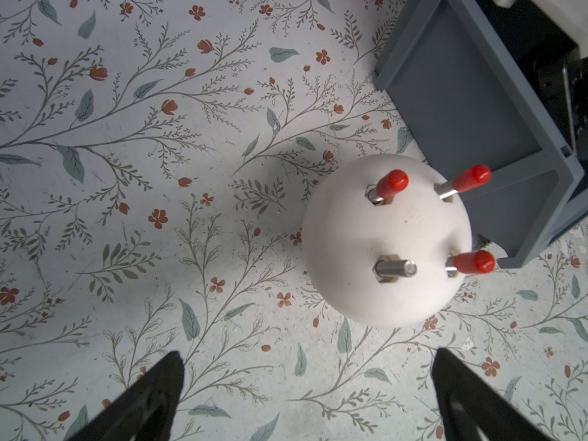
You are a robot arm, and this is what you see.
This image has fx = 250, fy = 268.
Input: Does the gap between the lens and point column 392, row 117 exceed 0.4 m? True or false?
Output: false
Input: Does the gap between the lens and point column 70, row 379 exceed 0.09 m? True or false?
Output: true
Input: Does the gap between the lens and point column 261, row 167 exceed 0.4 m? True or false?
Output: false
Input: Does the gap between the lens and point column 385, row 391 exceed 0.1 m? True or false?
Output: true
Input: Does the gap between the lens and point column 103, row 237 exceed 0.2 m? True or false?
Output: true
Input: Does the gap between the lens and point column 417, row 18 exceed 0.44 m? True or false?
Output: false
